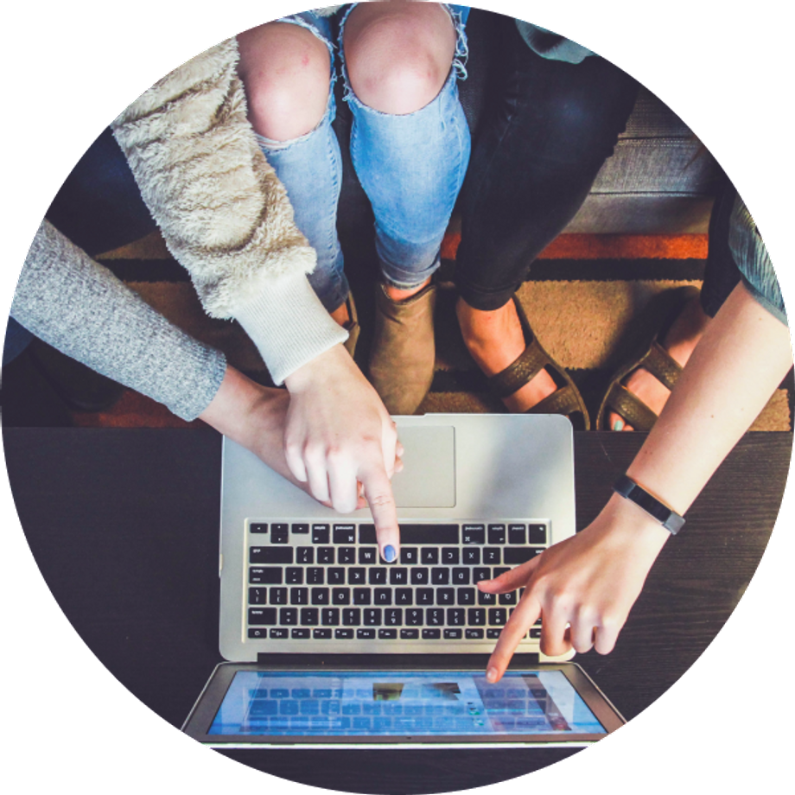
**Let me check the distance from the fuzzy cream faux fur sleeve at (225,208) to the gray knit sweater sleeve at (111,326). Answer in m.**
about 0.155 m

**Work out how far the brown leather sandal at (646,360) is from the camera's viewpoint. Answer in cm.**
about 72.7 cm

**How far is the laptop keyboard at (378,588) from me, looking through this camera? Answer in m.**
about 0.653 m

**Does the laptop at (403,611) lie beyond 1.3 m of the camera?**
no

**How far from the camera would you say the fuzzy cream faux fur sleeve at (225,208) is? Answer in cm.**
about 61.9 cm

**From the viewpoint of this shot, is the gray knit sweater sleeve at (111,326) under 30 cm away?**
no

